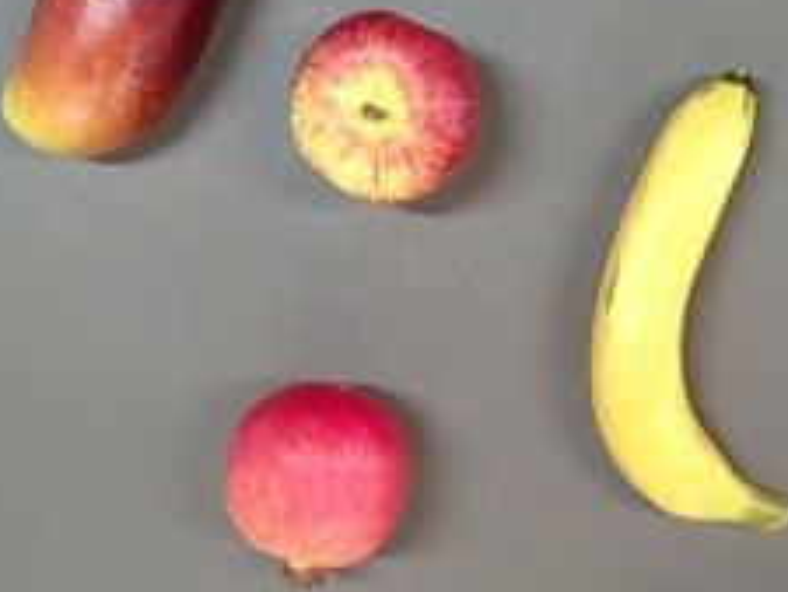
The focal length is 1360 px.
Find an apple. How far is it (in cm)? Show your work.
Position in the image: (383, 106)
Opposite edges: (299, 65), (468, 150)
Span in pixels = √((468 − 299)² + (150 − 65)²) = 189 px
Actual span ≈ 7.2 cm
Depth = focal length × actual span / span in pixels = 1360 × 7.2 / 189 = 51.8 cm
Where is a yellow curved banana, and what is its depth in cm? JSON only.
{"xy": [663, 453], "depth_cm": 57.0}
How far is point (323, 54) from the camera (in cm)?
52.0
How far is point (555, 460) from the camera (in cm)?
60.7
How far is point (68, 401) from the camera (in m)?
0.614
